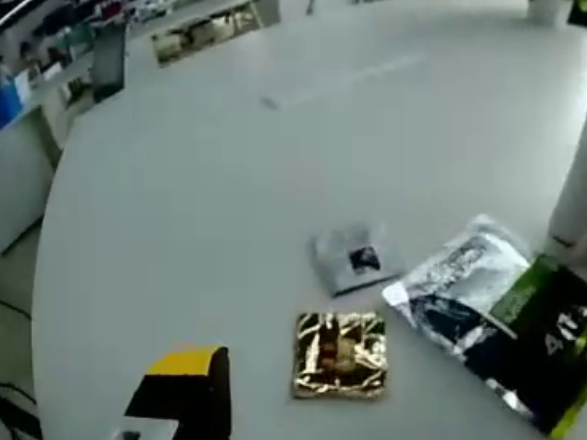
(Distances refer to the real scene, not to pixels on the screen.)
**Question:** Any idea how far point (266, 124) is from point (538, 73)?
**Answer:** Around 47 centimetres.

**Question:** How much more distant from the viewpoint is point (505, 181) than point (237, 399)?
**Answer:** Around 7 centimetres.

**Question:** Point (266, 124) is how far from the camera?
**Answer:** Around 46 centimetres.

